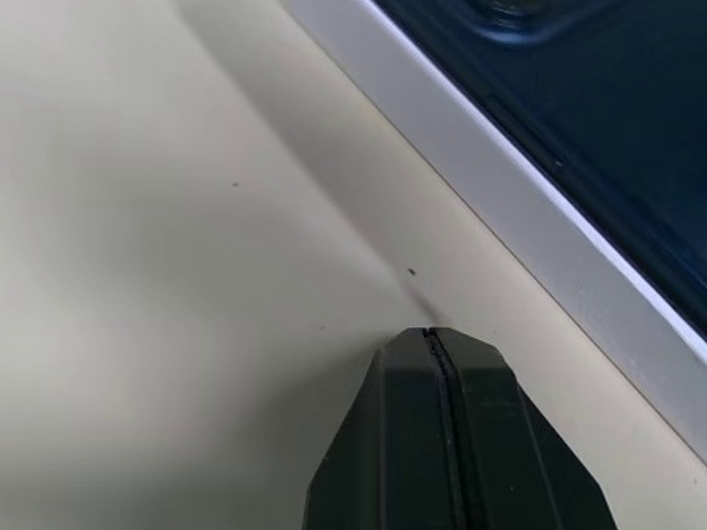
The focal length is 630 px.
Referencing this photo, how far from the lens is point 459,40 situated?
10.1 cm

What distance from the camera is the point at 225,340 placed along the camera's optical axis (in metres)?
0.101

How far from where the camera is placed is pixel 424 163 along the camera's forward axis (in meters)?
0.118

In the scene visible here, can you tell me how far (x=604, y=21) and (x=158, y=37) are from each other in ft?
0.273

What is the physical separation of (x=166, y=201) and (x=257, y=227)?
0.054ft

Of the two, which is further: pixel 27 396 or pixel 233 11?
pixel 233 11

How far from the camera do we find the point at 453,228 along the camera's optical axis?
114mm

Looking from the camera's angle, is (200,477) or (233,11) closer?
(200,477)

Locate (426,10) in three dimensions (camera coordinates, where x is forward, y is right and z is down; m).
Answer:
(0.103, 0.012, -0.042)

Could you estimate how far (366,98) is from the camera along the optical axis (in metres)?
0.123

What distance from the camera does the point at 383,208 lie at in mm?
114

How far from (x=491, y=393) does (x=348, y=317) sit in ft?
0.126

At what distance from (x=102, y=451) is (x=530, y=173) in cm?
7.8

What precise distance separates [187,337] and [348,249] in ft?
0.102

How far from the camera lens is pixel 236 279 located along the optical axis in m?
0.106

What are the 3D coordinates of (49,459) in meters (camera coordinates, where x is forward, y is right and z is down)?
(0.091, -0.045, 0.029)

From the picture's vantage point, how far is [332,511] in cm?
6.0

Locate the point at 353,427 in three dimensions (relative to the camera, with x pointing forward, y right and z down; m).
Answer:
(0.068, 0.000, 0.018)

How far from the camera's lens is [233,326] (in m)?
0.102

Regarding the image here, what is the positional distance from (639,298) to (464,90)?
0.140 ft
